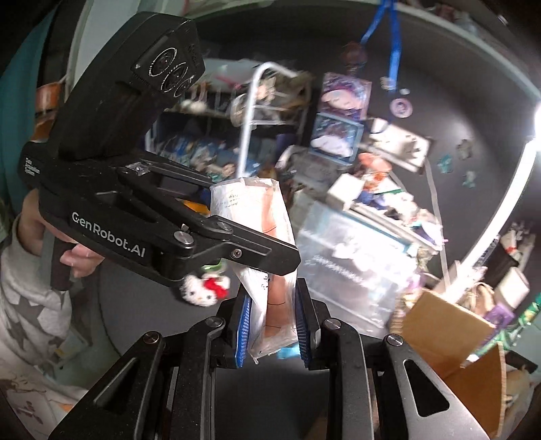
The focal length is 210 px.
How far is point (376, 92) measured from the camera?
0.373 m

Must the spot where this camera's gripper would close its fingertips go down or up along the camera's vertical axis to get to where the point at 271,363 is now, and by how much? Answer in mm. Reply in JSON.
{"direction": "down", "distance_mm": 148}

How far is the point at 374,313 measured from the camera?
315 millimetres

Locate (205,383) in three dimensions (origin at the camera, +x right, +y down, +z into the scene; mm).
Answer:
(-19, 45, 47)

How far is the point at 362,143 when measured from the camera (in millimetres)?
460

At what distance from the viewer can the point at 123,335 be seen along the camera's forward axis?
0.728 ft

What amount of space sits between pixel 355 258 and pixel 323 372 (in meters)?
0.196

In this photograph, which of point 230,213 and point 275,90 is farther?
point 275,90

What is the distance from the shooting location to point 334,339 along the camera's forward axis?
0.068 metres

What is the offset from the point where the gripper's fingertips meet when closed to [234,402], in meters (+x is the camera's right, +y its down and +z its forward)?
(-0.045, 0.178, 0.063)

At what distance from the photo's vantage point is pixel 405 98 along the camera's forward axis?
0.338 metres

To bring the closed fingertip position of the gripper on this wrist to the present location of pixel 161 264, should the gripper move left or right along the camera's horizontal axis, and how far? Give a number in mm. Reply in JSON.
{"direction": "left", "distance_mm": 38}

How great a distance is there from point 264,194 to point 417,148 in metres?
0.469

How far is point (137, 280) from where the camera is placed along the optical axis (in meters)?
0.310

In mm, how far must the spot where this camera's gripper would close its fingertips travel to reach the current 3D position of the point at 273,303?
21

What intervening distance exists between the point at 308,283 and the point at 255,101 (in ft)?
1.092

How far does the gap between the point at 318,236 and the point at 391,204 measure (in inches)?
6.40

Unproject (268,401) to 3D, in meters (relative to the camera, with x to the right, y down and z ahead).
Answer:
(-0.001, 0.218, 0.200)

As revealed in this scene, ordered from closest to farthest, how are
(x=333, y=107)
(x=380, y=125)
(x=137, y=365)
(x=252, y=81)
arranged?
(x=137, y=365) → (x=252, y=81) → (x=333, y=107) → (x=380, y=125)

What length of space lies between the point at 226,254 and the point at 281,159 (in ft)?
1.252

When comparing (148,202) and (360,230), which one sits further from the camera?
(360,230)

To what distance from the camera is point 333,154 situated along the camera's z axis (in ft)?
1.210

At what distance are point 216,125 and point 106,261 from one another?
47.5 cm

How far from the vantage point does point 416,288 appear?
355 mm

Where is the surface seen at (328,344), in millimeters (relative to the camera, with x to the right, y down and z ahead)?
(22, 44, 70)

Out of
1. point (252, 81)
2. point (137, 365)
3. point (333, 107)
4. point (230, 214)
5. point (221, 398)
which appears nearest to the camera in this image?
point (137, 365)
